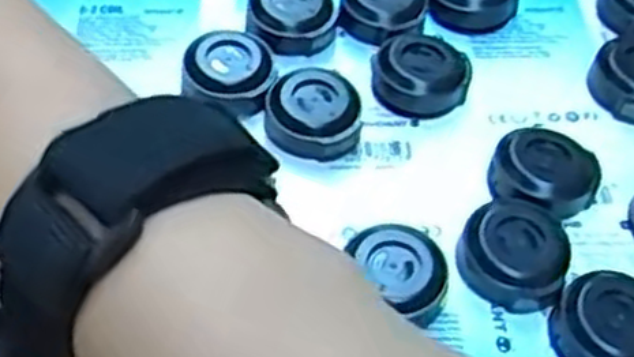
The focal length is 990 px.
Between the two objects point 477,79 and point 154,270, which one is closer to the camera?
point 154,270

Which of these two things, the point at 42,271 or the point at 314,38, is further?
the point at 314,38

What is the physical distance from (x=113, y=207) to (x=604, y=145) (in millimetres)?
198

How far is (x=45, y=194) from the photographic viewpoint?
0.574 ft

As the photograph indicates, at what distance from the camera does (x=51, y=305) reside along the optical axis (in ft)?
0.570

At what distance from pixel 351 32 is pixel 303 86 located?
0.146 ft

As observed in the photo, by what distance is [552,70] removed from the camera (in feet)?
1.112

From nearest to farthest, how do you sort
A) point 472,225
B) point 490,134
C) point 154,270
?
point 154,270 → point 472,225 → point 490,134

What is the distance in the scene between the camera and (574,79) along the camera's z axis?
0.335 metres

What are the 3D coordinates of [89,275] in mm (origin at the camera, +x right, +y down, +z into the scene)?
(-39, 17, 170)

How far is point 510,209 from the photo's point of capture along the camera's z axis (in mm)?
288

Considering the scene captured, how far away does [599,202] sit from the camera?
301 millimetres

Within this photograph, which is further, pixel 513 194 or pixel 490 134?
pixel 490 134

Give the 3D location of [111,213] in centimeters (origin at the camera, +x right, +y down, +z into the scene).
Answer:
(-3.6, 0.6, 17.1)

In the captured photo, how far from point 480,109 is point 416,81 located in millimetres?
29

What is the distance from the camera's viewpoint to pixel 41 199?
0.574 ft

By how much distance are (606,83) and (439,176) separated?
0.068 m

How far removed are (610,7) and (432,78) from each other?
84 mm

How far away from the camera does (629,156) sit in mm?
319

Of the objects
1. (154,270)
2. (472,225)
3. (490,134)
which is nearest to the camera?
(154,270)

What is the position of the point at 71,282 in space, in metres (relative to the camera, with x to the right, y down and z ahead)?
(-0.043, 0.018, 0.172)

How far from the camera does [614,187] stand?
306 millimetres
